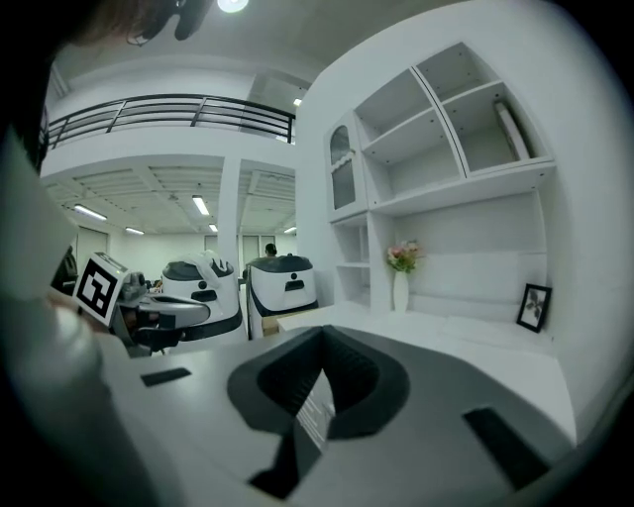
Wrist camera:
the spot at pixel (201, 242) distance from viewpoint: 484 cm
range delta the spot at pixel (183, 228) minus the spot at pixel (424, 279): 340 cm
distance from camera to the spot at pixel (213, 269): 86 cm
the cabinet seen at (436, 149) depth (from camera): 54 cm
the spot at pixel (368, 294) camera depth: 95 cm
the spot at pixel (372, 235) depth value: 67 cm
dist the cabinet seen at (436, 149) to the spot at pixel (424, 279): 66 cm
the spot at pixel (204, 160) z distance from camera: 150 cm
